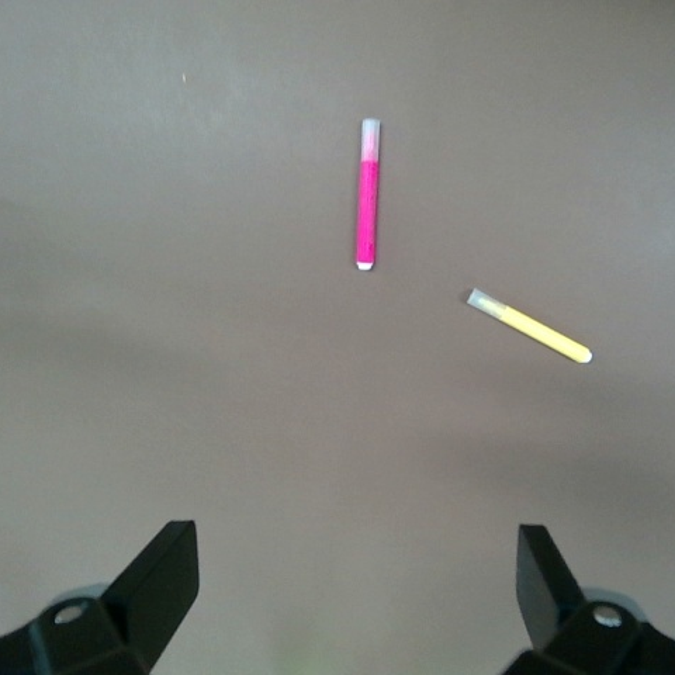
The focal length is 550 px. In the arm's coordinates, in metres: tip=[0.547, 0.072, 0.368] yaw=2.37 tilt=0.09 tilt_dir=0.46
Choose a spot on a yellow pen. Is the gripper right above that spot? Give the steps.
Yellow pen: pixel (478, 301)
Where the gripper would land: (396, 324)
Gap right in the picture ≈ 0.079 m
Gap up in the picture ≈ 0.022 m
Picture right, in the arm's axes = (cos(yaw), sin(yaw)) = (cos(2.37), sin(2.37)) = (-0.717, 0.697)
Picture up, in the arm's axes = (-sin(yaw), cos(yaw)) = (-0.697, -0.717)
Move = gap right × picture right + gap up × picture up = 0.079 × (-0.717, 0.697) + 0.022 × (-0.697, -0.717) = (-0.072, 0.039) m
Goal = tip + move = (0.547, 0.072) + (-0.072, 0.039) = (0.475, 0.111) m
Length of the move = √((-0.072)² + 0.039²) = 0.082 m
Lined up (within 0.02 m)? 0.082 ≥ 0.02, so no
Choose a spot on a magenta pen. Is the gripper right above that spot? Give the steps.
Magenta pen: pixel (366, 214)
Where the gripper would land: (396, 324)
Gap right in the picture ≈ -0.027 m
Gap up in the picture ≈ 0.104 m
Picture right, in the arm's axes = (cos(yaw), sin(yaw)) = (cos(2.37), sin(2.37)) = (-0.717, 0.697)
Picture up, in the arm's axes = (-sin(yaw), cos(yaw)) = (-0.697, -0.717)
Move = gap right × picture right + gap up × picture up = -0.027 × (-0.717, 0.697) + 0.104 × (-0.697, -0.717) = (-0.053, -0.093) m
Goal = tip + move = (0.547, 0.072) + (-0.053, -0.093) = (0.494, -0.021) m
Length of the move = √((-0.053)² + (-0.093)²) = 0.107 m
Lined up (within 0.02 m)? 0.107 ≥ 0.02, so no
